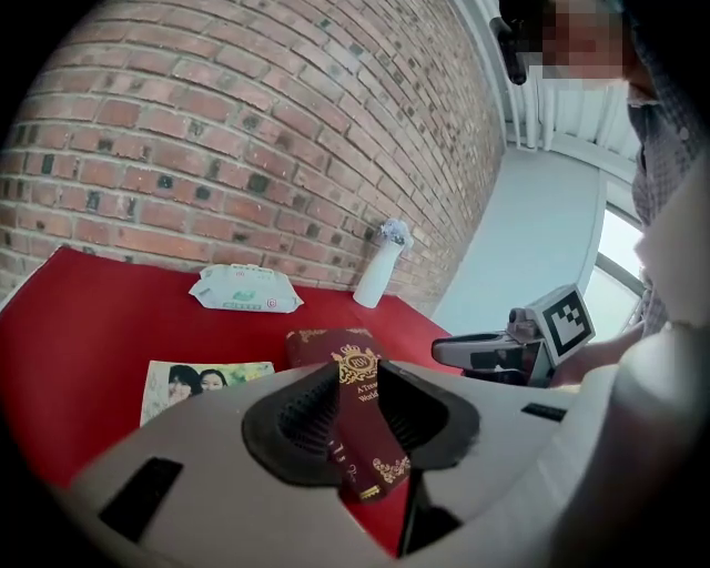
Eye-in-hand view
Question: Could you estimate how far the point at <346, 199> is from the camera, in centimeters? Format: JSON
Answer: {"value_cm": 45.8}

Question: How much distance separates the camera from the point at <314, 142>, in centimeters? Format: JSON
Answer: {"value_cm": 32.6}

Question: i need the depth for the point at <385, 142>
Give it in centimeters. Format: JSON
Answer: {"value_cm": 43.3}

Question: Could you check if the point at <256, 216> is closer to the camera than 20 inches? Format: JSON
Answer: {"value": true}

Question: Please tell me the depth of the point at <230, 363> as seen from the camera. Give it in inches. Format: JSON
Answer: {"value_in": 6.8}

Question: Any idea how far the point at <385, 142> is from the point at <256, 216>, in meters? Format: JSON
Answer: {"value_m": 0.439}

